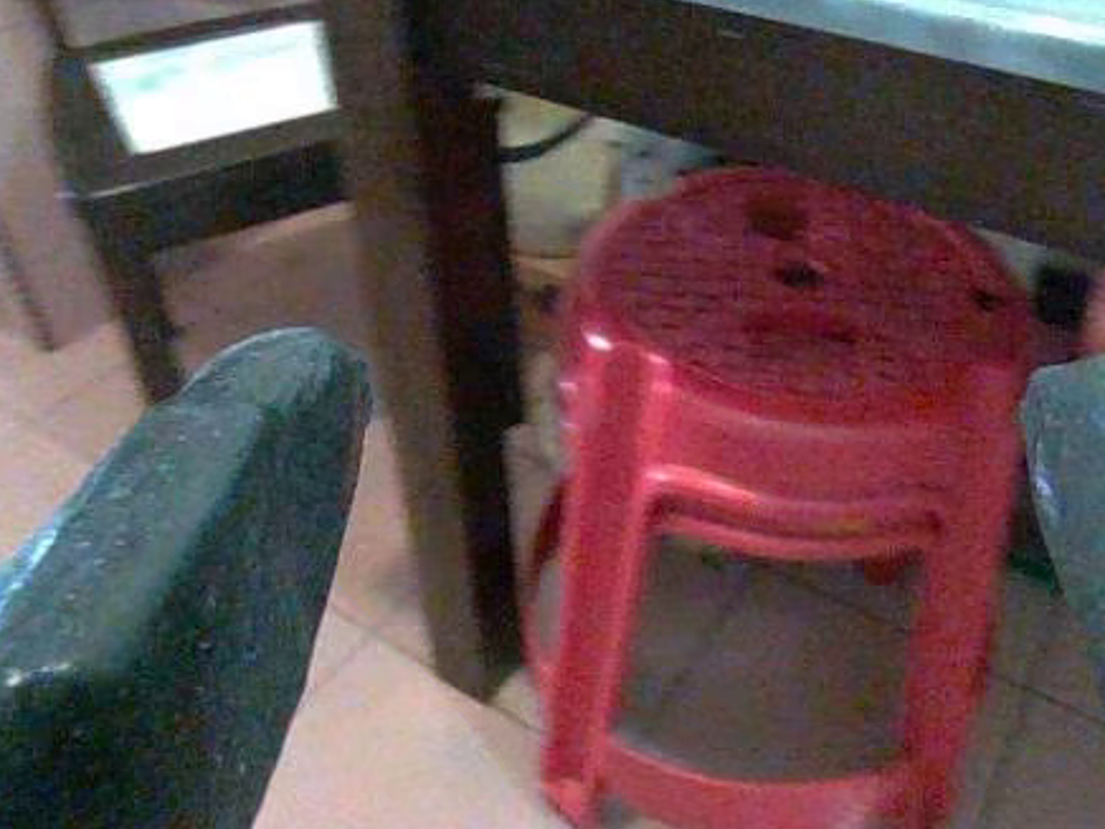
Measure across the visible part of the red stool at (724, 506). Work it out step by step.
Real size ≈ 26.6 cm
Endpoints: (560, 486), (1008, 542)
Apparent size = √((1008 - 560)² + (542 - 486)²) = 451 px
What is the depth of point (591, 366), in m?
0.592
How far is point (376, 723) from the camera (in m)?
0.884
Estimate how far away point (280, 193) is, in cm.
87.6
